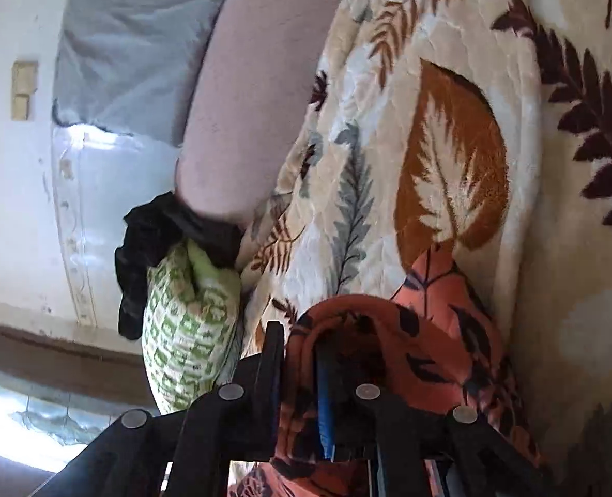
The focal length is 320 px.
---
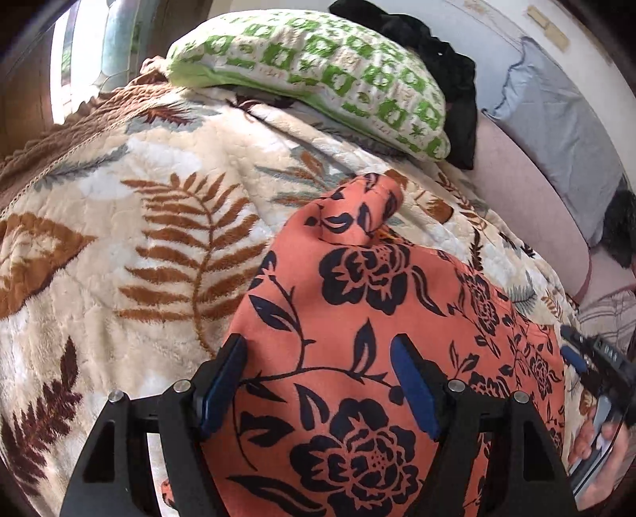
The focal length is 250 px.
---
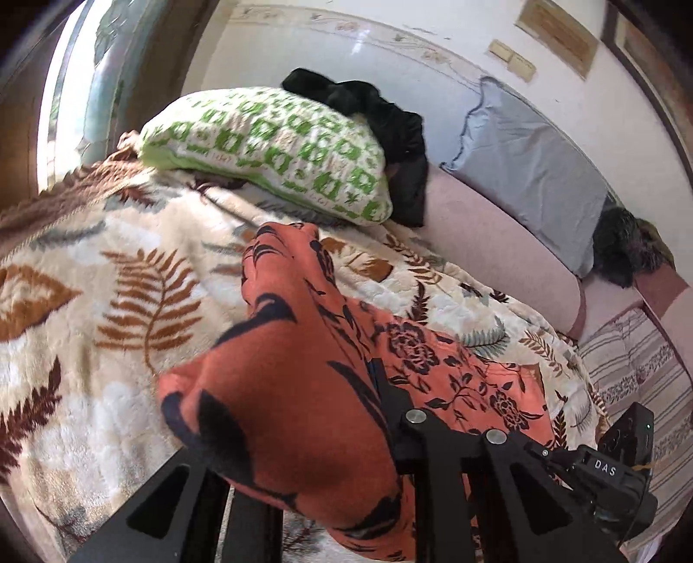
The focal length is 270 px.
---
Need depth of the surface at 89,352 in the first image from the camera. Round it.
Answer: around 108 cm
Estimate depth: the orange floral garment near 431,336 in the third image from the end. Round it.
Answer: around 13 cm
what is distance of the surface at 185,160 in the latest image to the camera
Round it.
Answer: around 35 cm
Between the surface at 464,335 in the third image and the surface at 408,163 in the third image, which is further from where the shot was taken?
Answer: the surface at 408,163 in the third image
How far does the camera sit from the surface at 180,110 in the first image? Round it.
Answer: around 53 cm
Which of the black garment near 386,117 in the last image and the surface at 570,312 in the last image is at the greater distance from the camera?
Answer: the surface at 570,312 in the last image
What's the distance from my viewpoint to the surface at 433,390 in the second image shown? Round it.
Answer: around 7 cm
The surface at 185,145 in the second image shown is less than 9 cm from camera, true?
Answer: no
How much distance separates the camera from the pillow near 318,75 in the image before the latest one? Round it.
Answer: around 26 cm
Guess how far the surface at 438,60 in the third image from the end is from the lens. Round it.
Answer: around 21 cm
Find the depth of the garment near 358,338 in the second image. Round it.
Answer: around 13 cm
